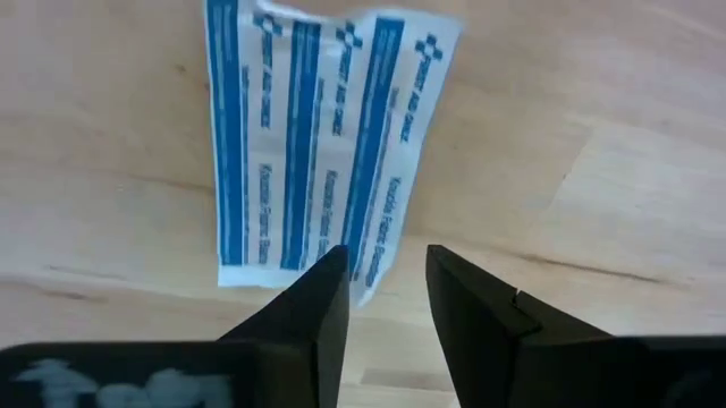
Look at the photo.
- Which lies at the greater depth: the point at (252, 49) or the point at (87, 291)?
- the point at (87, 291)
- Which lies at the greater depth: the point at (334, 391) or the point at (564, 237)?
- the point at (564, 237)
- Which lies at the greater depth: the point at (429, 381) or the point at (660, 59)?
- the point at (429, 381)
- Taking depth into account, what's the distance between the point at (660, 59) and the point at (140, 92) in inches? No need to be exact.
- around 5 inches
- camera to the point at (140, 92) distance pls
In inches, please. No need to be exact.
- around 3 inches
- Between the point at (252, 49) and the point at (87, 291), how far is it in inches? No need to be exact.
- around 4 inches
